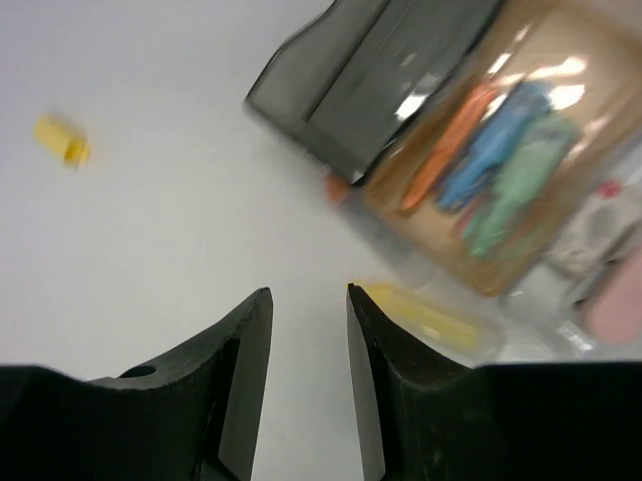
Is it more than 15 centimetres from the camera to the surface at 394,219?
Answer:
Yep.
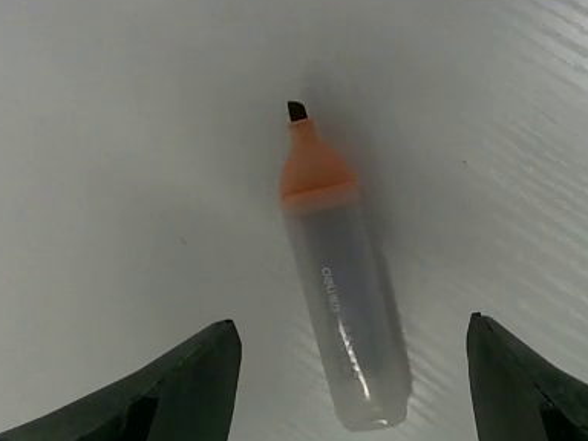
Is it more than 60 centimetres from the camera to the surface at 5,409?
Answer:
Nope.
